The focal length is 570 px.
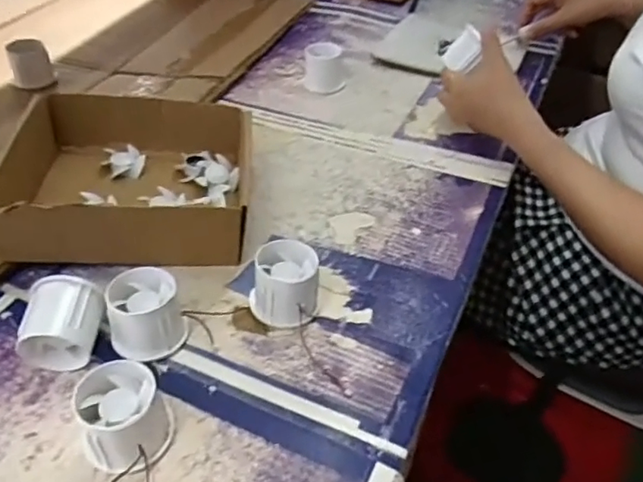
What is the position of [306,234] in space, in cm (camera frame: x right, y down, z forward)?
(-1.5, -0.6, 55.6)

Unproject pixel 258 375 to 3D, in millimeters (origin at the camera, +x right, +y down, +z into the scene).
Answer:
(-48, 101, 426)

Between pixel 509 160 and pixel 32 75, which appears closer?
pixel 509 160

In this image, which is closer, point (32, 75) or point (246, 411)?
point (246, 411)

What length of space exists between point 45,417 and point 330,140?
0.43 meters

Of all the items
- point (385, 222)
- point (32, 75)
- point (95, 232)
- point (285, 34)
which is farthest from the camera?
point (285, 34)

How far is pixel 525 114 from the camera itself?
1.921 feet

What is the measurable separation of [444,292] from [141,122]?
1.225ft

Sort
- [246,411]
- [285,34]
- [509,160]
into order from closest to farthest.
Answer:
[246,411] → [509,160] → [285,34]

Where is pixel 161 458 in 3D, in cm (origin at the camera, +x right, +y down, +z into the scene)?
(-10.6, 14.4, 37.4)

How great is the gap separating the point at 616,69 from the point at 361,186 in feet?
0.97

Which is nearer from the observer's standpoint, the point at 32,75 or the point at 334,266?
the point at 334,266

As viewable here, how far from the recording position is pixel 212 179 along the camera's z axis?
22.92 inches

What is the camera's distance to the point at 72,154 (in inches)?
23.95

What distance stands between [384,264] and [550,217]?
282 mm

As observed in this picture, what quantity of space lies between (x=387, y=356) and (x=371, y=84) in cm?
47.4

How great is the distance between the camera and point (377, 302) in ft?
1.60

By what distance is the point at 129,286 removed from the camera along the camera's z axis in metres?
0.44

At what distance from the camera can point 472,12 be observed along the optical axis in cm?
96.4

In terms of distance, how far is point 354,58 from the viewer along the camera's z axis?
0.84 meters

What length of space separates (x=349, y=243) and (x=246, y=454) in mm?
231

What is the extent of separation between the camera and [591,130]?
718 millimetres

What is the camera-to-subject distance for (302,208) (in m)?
0.58
